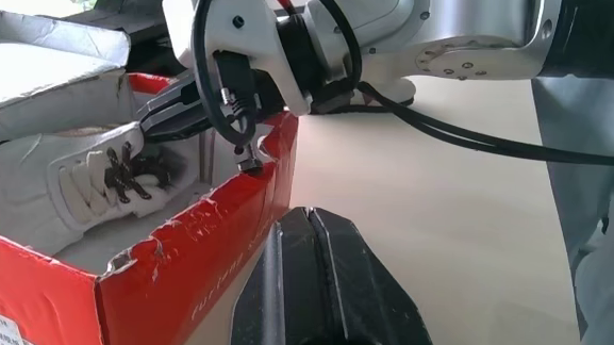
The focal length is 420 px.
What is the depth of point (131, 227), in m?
0.230
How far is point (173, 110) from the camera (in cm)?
21.3
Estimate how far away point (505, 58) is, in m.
0.210
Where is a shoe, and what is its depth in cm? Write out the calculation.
Pixel: (40, 190)
Edge pixels: (47, 134), (85, 230)
Apparent size = √((85 - 47)² + (230 - 134)²) = 103 px
Real size ≈ 4.8 cm
Depth = focal length × real size / apparent size = 420 × 4.8 / 103 = 19.6 cm
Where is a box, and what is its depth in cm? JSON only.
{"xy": [122, 276], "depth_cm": 11.2}
